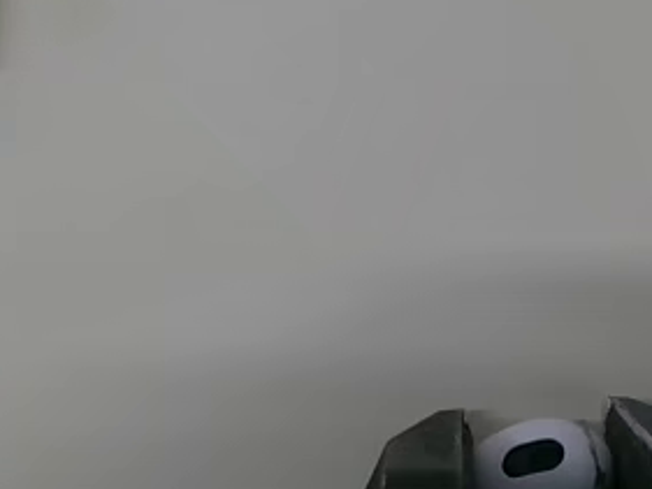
Pixel (x=532, y=462) has a depth from the camera of 8.5 cm.
For pixel (x=370, y=388) versus pixel (x=38, y=1), closer to the camera is pixel (x=370, y=388).
The 3D distance between pixel (x=38, y=1) and pixel (x=370, y=388) comes to 7.0 cm.
When pixel (x=411, y=351) and pixel (x=625, y=469) are compared by camera distance, the farther is pixel (x=411, y=351).
Measured from the camera, pixel (x=455, y=392) is 10.3 cm away.
Pixel (x=411, y=351) lies at a distance from pixel (x=625, y=469) of about 3.0 cm.
The image puts pixel (x=518, y=378) at a depth of 10.3 cm.
